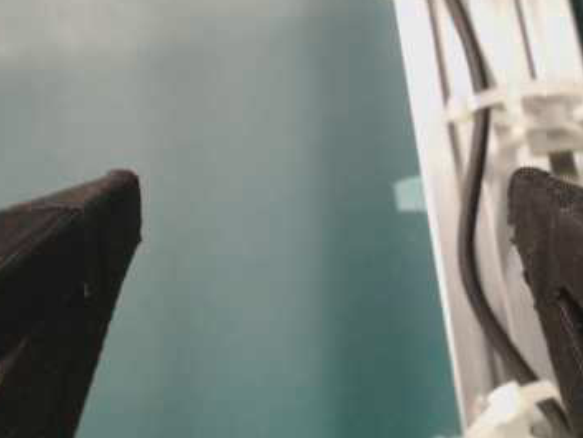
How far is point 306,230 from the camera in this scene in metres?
0.371

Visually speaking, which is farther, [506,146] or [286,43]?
[286,43]

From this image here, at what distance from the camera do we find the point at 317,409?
0.346 metres

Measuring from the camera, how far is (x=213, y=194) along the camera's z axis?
38.2 cm

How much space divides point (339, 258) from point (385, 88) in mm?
67

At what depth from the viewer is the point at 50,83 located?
411 mm

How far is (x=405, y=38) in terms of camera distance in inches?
14.99

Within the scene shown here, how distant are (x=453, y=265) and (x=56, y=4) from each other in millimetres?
197

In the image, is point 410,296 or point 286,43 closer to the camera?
point 410,296

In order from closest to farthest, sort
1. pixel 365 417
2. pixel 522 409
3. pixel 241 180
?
pixel 522 409, pixel 365 417, pixel 241 180

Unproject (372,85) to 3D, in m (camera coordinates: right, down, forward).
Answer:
(0.029, -0.049, 0.389)

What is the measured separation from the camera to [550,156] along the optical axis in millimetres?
342

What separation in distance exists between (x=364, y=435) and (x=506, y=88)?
12.0cm

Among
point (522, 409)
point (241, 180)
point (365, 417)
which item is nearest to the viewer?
point (522, 409)

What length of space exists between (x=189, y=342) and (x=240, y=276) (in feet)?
0.092

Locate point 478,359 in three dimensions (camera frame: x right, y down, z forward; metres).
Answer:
(0.055, 0.042, 0.318)

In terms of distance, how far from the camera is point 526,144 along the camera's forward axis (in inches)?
13.48

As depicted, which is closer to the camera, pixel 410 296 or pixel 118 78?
pixel 410 296

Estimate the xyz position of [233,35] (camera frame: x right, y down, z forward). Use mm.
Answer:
(-22, -70, 407)

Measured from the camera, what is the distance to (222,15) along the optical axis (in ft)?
1.350

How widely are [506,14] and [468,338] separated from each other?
0.412 feet

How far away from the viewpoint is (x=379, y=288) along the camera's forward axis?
358 millimetres

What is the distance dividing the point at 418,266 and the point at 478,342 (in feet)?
0.149
